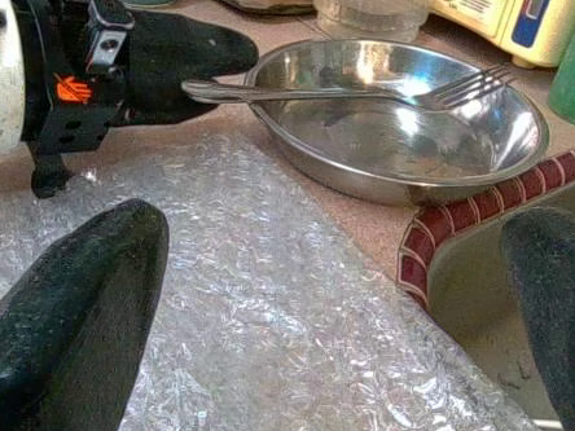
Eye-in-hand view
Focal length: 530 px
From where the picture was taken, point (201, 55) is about 224 millimeters away.
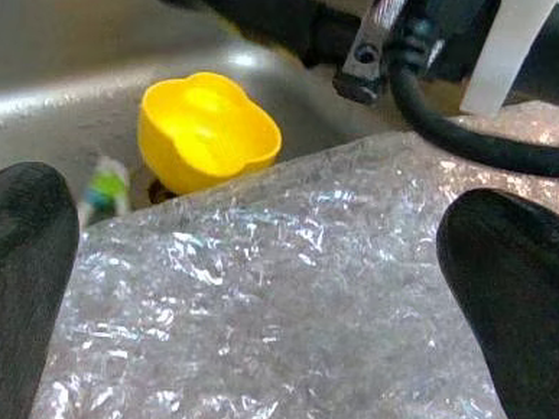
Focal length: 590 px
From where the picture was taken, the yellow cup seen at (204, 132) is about 413 millimeters away.
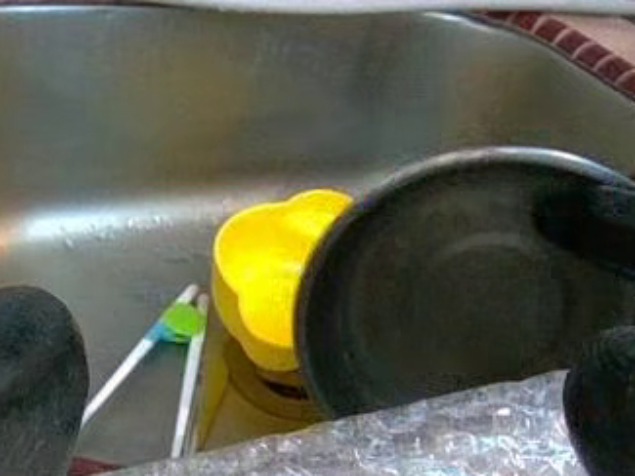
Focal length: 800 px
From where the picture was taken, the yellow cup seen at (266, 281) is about 410 millimeters away.
